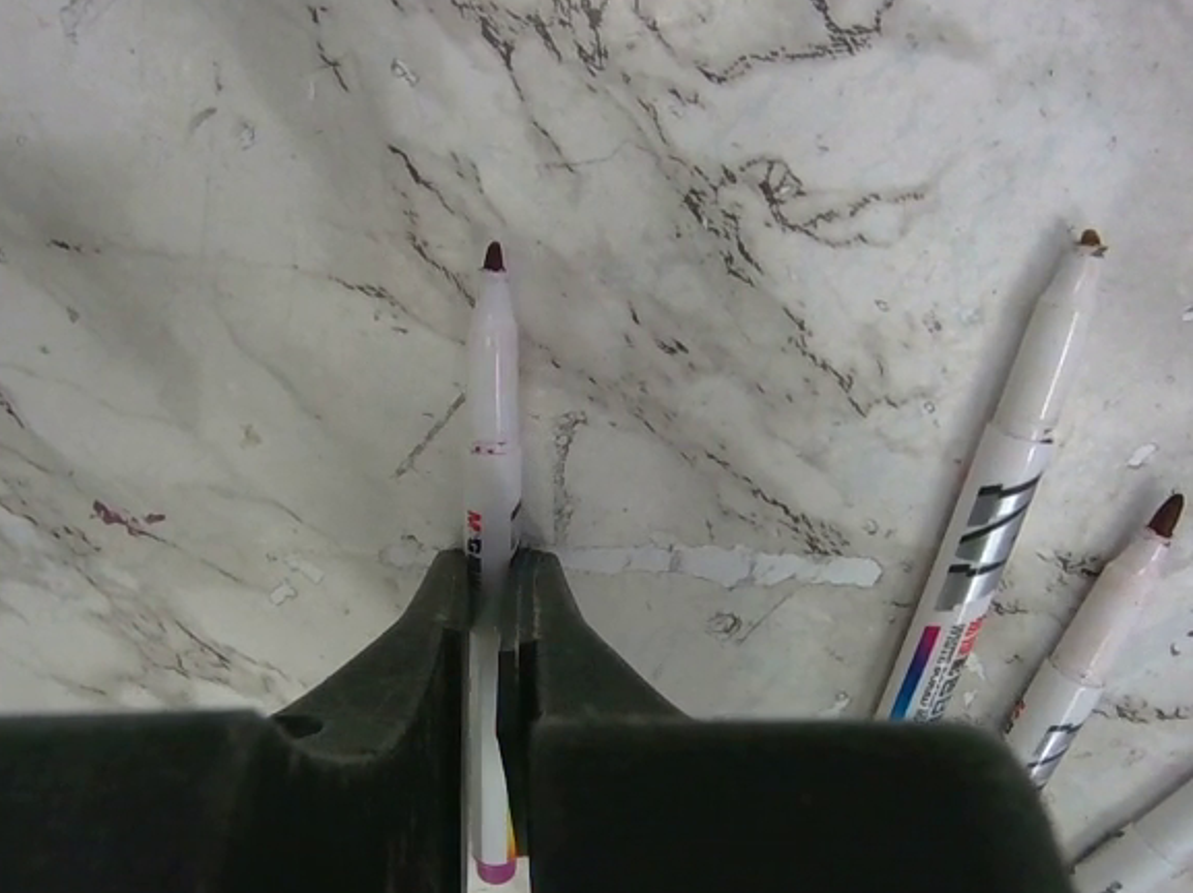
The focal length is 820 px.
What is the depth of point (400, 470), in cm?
14.6
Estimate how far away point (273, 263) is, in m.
0.133
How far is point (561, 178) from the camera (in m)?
0.124
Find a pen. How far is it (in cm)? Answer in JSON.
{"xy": [1016, 445], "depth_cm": 13.0}
